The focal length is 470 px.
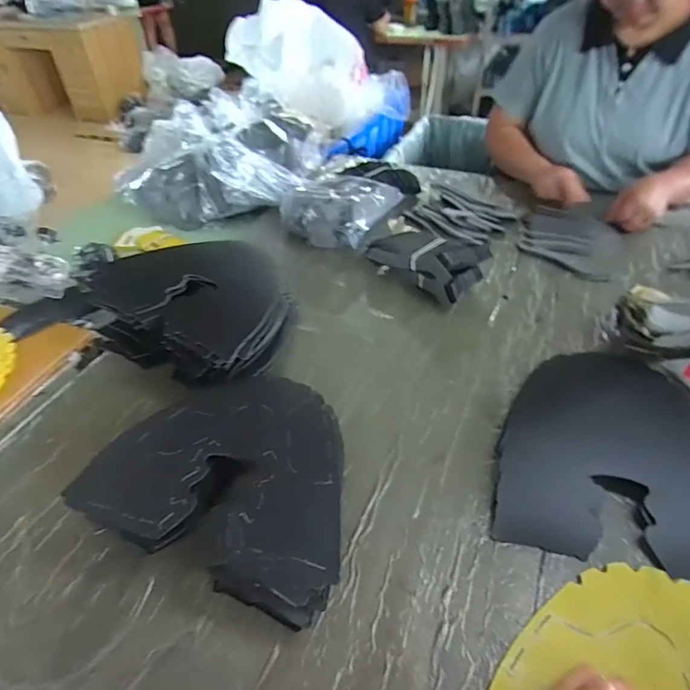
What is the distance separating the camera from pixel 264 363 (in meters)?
0.656

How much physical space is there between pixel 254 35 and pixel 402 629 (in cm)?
153.5

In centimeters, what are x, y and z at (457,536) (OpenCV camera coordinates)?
(11.8, 20.1, 49.5)

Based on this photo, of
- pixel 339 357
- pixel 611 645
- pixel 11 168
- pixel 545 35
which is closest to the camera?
pixel 611 645

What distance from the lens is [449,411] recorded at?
62.5 cm

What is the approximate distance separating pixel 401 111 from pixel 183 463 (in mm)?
1312

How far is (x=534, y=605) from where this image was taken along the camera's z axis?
44.6cm

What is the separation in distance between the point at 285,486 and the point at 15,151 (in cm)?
264.2

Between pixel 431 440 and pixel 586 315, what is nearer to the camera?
pixel 431 440

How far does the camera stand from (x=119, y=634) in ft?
1.398

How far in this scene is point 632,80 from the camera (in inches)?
36.91

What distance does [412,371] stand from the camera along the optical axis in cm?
66.9

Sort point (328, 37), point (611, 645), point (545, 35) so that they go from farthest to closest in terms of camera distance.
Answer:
point (328, 37) > point (545, 35) > point (611, 645)

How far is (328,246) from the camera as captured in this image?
0.905m

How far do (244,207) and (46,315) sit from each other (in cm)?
45.8

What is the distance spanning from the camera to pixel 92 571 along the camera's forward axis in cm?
46.7

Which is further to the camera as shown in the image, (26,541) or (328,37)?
(328,37)

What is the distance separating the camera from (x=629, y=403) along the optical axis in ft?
2.056

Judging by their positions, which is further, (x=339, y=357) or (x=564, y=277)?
(x=564, y=277)

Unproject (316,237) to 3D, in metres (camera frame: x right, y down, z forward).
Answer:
(-0.053, -0.203, 0.890)

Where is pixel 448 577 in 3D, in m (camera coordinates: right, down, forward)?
(0.101, 0.228, 0.465)

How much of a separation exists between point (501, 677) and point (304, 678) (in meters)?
0.166

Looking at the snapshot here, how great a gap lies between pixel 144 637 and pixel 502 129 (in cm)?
116.4
